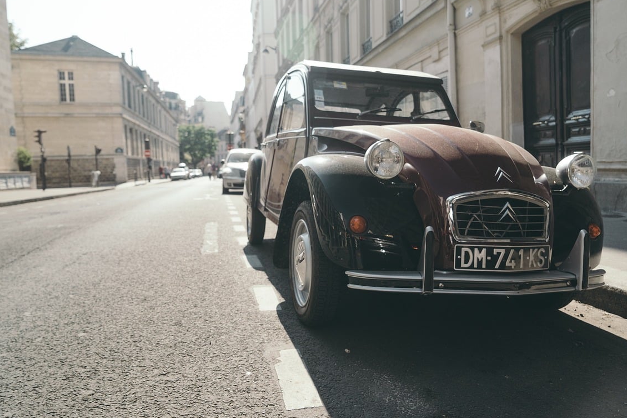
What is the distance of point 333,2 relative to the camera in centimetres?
2293

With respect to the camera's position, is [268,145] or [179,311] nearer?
[179,311]

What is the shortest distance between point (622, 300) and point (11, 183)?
29415mm

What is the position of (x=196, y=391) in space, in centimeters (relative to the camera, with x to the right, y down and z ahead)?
(-54, 84, 239)

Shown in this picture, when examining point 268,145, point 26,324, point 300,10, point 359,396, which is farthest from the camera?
point 300,10

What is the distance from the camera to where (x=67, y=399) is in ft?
7.66

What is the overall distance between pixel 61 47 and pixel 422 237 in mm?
51562

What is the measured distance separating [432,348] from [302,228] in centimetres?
110

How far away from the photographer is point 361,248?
267 cm

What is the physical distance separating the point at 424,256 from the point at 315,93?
2252 millimetres

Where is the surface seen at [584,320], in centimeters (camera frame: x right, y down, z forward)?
(180, 74, 334)

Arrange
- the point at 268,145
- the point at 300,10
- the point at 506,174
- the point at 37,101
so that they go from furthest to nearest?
the point at 37,101
the point at 300,10
the point at 268,145
the point at 506,174

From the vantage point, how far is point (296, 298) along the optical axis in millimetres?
3403

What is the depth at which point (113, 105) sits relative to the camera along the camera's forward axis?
153ft

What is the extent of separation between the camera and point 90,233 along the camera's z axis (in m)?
8.12

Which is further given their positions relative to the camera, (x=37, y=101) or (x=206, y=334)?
(x=37, y=101)

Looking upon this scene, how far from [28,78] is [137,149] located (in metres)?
13.3

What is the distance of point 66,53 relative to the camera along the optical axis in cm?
4549

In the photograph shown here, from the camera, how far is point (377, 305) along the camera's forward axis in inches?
146

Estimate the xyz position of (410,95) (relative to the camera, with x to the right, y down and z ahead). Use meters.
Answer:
(0.88, -1.03, 4.58)

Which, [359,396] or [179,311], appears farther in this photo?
[179,311]

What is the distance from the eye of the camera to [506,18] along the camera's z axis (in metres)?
10.2

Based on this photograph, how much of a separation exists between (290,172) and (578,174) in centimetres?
215
